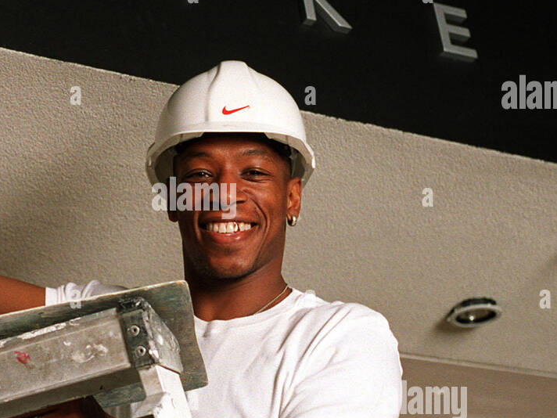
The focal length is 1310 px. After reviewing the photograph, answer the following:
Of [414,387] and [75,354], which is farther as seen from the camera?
[414,387]

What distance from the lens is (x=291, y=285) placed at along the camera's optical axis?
156 inches

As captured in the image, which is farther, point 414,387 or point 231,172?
point 414,387

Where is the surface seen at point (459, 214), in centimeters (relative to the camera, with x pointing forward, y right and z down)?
(369, 50, 2)

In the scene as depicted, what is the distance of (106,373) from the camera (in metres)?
1.60

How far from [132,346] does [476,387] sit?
3.13m

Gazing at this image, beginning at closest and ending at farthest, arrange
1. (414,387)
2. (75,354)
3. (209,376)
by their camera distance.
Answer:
1. (75,354)
2. (209,376)
3. (414,387)

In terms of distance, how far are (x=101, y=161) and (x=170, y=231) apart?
1.30ft

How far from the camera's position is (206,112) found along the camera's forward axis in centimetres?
264

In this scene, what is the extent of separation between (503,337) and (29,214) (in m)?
1.71

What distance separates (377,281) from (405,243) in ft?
0.73

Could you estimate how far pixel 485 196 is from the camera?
11.8 feet

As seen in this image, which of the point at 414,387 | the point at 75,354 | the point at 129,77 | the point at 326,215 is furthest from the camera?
the point at 414,387

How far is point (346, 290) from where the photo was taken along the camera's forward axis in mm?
4008

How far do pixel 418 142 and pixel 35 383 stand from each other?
1.89m

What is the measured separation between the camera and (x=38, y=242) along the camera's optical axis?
356 centimetres

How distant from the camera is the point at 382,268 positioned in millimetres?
3906

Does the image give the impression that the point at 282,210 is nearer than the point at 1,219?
Yes

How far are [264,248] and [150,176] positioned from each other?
1.53 feet

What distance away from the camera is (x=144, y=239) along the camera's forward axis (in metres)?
3.63

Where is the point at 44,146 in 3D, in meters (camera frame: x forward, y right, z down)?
(3.21, -0.57, -0.15)

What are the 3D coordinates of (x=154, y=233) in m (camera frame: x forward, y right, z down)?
(3.61, -0.34, 0.07)

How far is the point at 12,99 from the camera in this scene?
3027 millimetres
